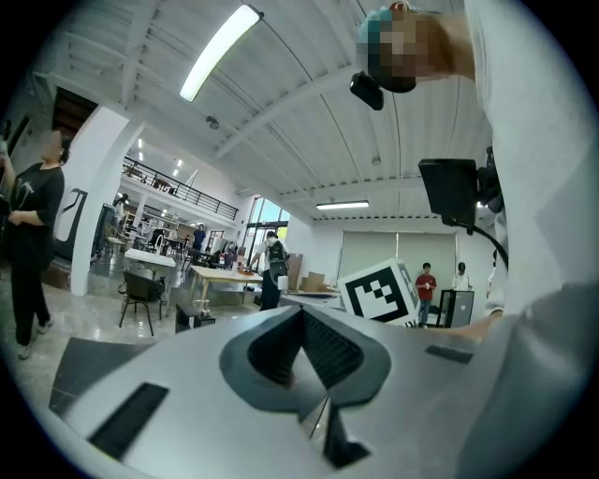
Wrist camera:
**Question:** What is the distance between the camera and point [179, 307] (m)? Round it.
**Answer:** 0.3 metres

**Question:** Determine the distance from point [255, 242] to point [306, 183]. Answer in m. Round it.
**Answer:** 2.6 metres

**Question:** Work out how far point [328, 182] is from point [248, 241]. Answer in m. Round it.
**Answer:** 3.0 metres

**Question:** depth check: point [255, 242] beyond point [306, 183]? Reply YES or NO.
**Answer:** YES

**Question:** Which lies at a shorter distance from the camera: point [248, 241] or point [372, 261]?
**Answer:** point [372, 261]

